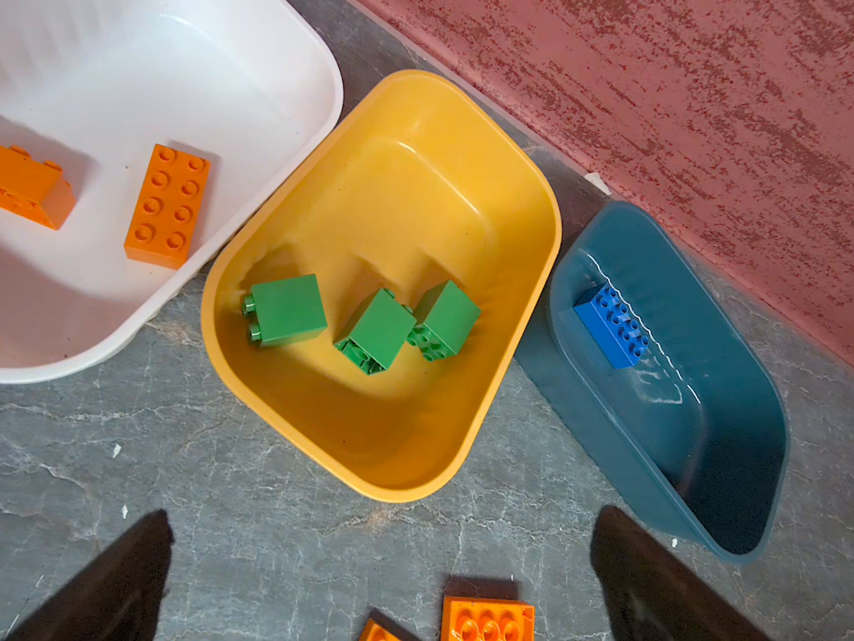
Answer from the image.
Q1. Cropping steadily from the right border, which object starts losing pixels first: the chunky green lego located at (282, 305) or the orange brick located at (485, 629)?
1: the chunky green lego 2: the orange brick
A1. 2

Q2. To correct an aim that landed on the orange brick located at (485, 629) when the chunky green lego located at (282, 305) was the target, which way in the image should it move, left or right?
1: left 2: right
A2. 1

